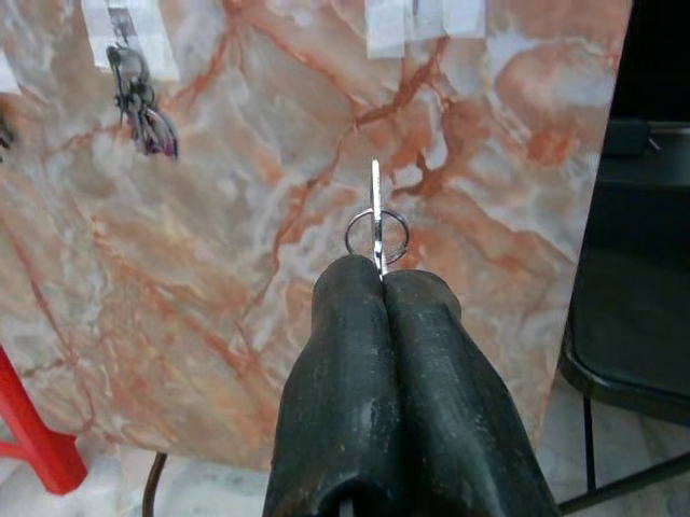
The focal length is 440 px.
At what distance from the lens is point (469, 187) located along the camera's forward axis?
16.43 inches

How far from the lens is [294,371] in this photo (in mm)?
66

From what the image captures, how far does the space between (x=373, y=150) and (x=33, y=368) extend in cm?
69.2

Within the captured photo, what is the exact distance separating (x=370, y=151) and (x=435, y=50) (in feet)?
0.339

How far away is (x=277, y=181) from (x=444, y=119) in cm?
17.6

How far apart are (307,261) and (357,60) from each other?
0.215m

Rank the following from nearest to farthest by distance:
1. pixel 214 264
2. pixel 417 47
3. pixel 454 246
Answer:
pixel 417 47
pixel 454 246
pixel 214 264

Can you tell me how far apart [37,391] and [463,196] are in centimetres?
78.8

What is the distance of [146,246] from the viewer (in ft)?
1.761

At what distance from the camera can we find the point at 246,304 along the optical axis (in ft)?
1.798

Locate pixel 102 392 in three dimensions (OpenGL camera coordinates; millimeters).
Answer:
(-399, -222, -714)

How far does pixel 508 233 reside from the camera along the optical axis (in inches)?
16.93

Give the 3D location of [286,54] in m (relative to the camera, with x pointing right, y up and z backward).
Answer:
(-0.056, 0.180, -0.393)

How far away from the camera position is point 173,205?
497mm

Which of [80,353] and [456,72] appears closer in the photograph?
[456,72]

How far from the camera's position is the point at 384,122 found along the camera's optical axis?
40.6cm

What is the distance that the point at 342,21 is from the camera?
37.3cm

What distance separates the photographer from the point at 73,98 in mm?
450

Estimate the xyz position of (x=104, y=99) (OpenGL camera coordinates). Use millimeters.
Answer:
(-246, 157, -442)

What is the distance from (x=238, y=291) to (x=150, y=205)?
0.465 feet

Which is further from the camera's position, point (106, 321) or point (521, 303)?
point (106, 321)

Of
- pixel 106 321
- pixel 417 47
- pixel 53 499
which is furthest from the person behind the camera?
pixel 53 499

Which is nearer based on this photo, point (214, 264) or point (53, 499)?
point (214, 264)
